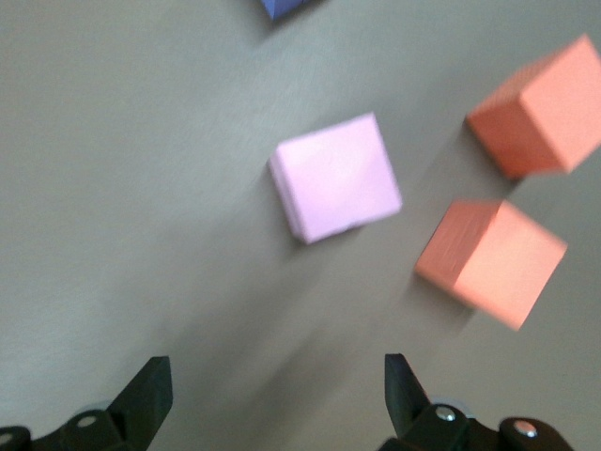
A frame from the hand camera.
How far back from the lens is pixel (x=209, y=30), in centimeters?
25.3 centimeters from the camera.
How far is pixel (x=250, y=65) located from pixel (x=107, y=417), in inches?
I'd say 9.1 inches.
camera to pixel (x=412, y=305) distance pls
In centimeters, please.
It's about 29.2 centimeters away.
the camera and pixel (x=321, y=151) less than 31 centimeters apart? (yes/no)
yes
